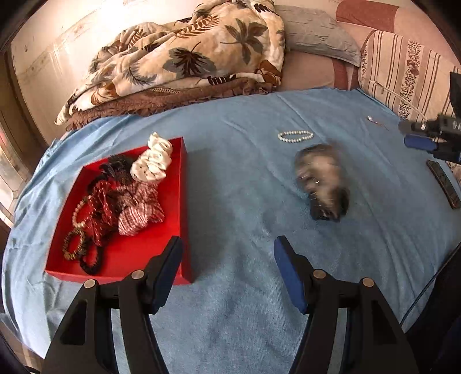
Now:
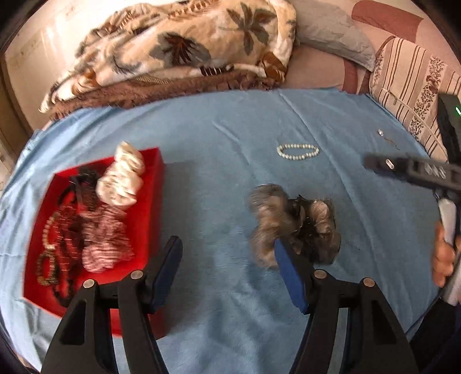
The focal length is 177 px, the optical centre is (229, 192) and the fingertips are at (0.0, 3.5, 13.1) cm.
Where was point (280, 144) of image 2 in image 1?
[280, 132]
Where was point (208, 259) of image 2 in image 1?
[228, 213]
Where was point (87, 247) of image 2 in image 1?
[123, 211]
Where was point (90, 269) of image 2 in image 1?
[122, 232]
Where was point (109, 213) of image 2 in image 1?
[143, 185]
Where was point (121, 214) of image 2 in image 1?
[154, 185]
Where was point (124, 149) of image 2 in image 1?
[155, 136]
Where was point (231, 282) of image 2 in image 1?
[249, 228]
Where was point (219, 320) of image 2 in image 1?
[241, 261]
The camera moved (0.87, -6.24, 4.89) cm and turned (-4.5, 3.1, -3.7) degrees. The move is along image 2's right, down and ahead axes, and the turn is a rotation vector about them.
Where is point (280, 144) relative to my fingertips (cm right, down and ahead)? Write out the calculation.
Same point in image 1: (280, 132)
Lens distortion: too large to triangulate
Depth ≈ 28.3 cm
Right of the camera ≈ 8.7 cm
Down from the camera ≈ -8.2 cm
From the fingertips = (right, down, depth) − fingertips = (8.7, -8.2, 28.3) − (0.0, 3.5, 13.1) = (8.7, -11.7, 15.2) cm
Is that point where the fingertips would close? no
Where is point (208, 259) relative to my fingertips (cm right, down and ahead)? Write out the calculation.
Same point in image 1: (228, 213)
Lens distortion: too large to triangulate
Depth ≈ 17.7 cm
Right of the camera ≈ -2.2 cm
Down from the camera ≈ 7.1 cm
From the fingertips = (right, down, depth) − fingertips = (-2.2, 7.1, 17.7) − (0.0, 3.5, 13.1) = (-2.2, 3.6, 4.6) cm
Is that point where the fingertips would close? no
